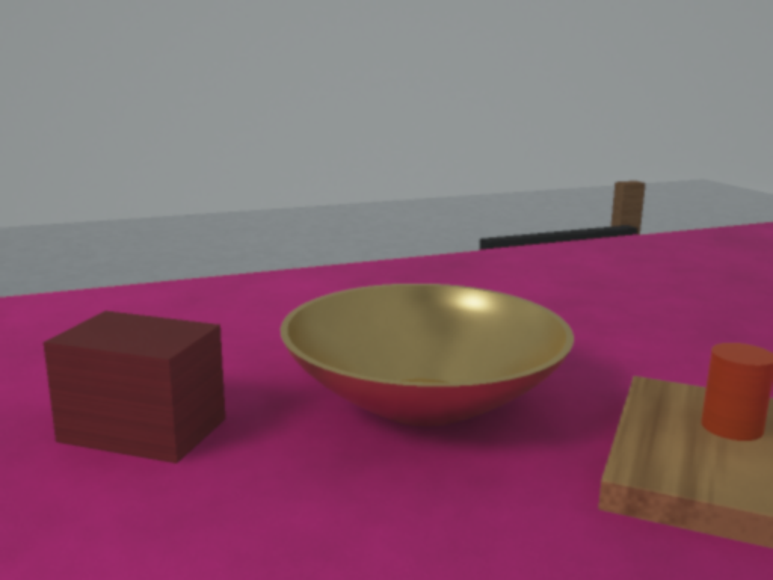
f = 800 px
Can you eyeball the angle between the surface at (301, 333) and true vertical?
35 degrees

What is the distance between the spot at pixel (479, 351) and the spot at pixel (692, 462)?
110 millimeters

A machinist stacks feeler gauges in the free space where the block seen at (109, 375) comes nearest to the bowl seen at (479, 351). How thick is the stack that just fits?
23 millimeters

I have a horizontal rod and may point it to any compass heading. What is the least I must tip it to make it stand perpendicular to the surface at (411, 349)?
54 degrees

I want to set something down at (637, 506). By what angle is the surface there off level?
90 degrees

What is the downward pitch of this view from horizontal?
18 degrees

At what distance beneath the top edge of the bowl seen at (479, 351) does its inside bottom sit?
32 millimeters

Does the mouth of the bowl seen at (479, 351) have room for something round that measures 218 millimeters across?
no

